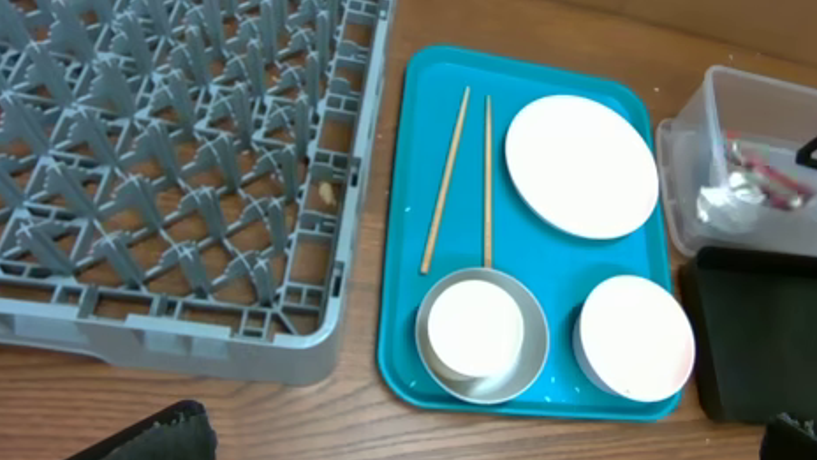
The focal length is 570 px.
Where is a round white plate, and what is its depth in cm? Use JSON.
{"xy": [580, 157], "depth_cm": 66.9}
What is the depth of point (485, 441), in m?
0.509
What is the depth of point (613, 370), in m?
0.531
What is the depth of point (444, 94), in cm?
65.8
